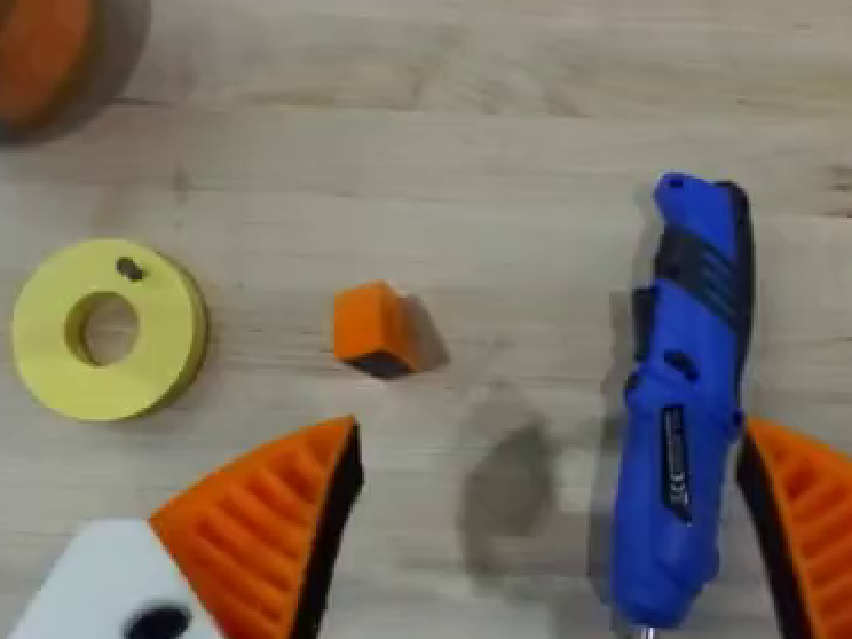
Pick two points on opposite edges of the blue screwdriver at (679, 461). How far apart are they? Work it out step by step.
Actual size ≈ 20.4 cm
Edges: (665, 628), (703, 183)
Size in pixels = √((703 − 665)² + (628 − 183)²) = 447 px
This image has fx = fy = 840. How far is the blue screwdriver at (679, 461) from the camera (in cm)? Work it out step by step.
Distance = focal length × actual size ÷ size in pixels = 840 × 20.4 ÷ 447 = 38.3 cm
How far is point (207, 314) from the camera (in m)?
0.42
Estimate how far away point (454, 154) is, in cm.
43.0
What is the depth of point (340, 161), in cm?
43.0
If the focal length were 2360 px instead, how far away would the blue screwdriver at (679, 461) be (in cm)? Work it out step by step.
Distance = focal length × actual size ÷ size in pixels = 2360 × 20.4 ÷ 447 = 107.7 cm
